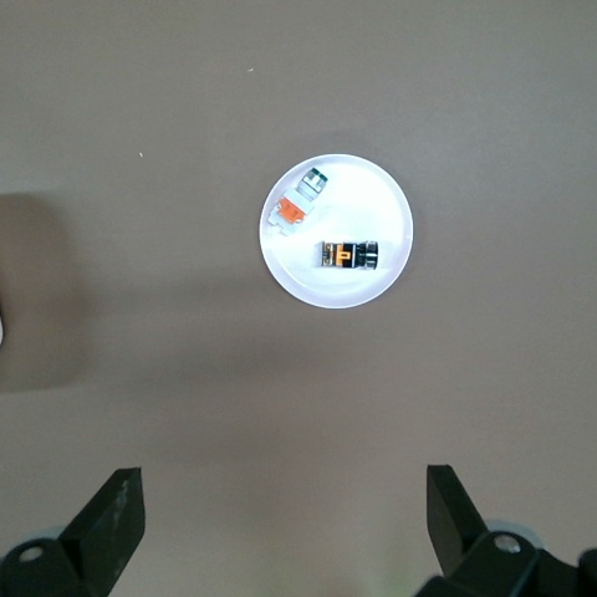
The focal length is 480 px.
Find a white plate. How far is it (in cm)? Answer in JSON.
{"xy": [361, 205], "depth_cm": 58.5}
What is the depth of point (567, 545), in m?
0.659
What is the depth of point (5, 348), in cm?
63.8
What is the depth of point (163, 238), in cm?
60.5
